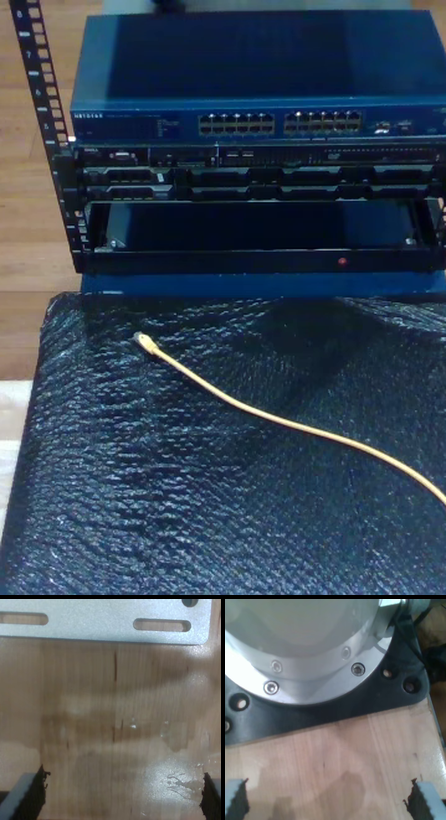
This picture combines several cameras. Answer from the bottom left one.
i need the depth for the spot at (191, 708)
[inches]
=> Looks like 6.4 inches.
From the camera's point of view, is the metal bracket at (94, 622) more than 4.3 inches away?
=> Yes
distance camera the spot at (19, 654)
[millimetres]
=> The spot at (19, 654) sits about 159 millimetres away.
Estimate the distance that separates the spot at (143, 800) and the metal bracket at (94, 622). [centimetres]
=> ~10.9 centimetres
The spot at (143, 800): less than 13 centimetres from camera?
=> No
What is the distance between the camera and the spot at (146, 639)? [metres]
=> I'd estimate 0.152 metres.
